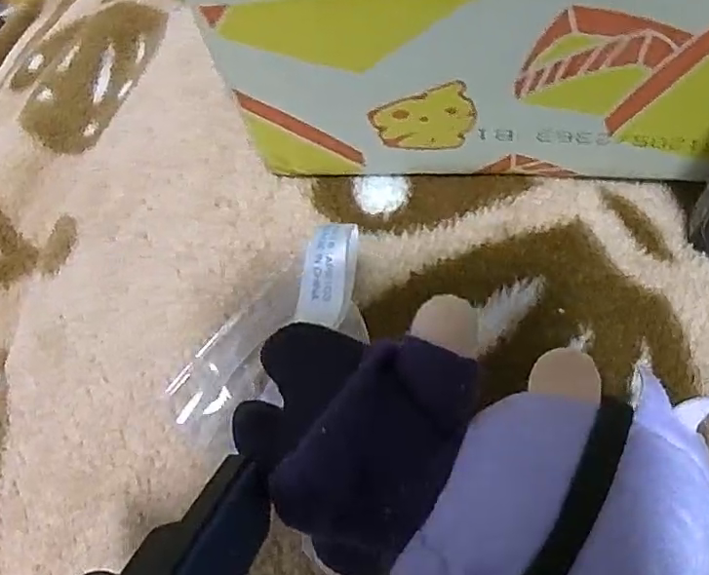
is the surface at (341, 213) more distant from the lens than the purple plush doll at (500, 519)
Yes.

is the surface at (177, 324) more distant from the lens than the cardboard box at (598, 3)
Yes.

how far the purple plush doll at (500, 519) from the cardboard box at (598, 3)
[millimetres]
100 millimetres.

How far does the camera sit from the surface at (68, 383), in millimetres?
177 millimetres.

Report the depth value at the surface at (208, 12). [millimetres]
122 millimetres.

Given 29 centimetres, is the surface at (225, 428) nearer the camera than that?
Yes.

